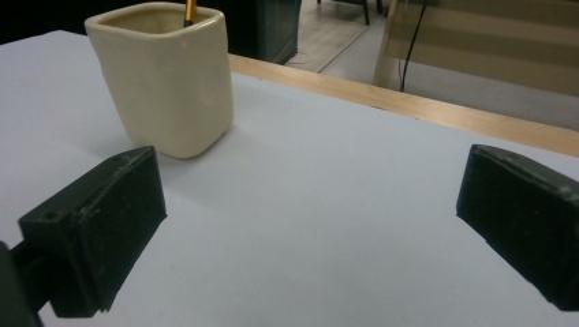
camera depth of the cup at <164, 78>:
8.2 inches
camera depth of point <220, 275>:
7.2 inches
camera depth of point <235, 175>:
9.9 inches
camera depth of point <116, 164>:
2.9 inches
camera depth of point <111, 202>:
2.5 inches
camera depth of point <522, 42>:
45.7 inches
